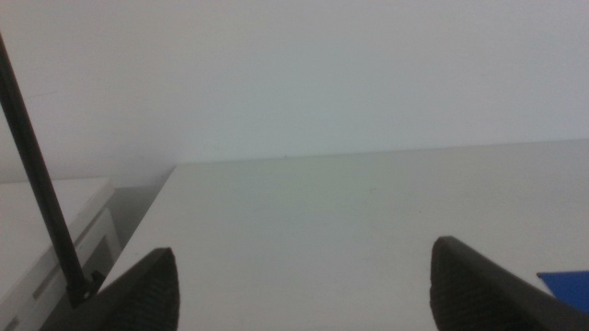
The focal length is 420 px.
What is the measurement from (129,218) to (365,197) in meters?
0.41

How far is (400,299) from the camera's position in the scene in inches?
13.83

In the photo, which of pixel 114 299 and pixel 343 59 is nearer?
pixel 114 299

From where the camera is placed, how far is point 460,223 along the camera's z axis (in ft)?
1.46

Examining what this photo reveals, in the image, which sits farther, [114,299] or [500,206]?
[500,206]

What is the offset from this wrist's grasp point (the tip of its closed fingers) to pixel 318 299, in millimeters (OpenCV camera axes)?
(13, 85, 240)

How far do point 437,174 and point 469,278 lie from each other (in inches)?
19.07

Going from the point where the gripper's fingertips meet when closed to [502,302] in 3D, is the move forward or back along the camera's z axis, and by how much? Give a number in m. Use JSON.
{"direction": "back", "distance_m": 0.036}

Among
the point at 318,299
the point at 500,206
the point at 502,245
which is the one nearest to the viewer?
the point at 318,299

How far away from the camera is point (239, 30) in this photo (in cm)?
56.6

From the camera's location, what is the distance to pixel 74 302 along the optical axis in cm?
48.7

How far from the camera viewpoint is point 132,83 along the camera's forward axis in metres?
0.60

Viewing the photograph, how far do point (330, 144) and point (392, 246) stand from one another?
25.2cm

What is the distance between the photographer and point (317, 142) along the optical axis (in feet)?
2.09

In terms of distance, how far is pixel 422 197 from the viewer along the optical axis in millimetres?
505

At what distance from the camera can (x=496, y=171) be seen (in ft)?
1.81

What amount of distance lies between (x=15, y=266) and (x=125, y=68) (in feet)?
0.96

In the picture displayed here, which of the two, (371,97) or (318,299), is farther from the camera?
(371,97)

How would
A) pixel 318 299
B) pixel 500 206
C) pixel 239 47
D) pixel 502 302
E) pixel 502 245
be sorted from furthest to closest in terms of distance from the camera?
pixel 239 47 → pixel 500 206 → pixel 502 245 → pixel 318 299 → pixel 502 302

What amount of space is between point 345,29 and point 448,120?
0.20 metres

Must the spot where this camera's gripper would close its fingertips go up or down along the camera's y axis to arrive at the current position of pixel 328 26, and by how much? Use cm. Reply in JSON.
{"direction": "up", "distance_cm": 21.9}

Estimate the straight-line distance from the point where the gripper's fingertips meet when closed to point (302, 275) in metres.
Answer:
0.28

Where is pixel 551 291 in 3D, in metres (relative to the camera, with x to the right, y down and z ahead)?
(0.210, 0.103, 0.347)

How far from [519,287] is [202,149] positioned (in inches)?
23.36

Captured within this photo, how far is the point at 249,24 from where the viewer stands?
0.56 metres

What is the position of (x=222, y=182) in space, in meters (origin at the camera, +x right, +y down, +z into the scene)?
(-0.109, 0.021, 0.592)

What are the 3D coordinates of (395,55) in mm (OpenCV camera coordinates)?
(133, -155, 577)
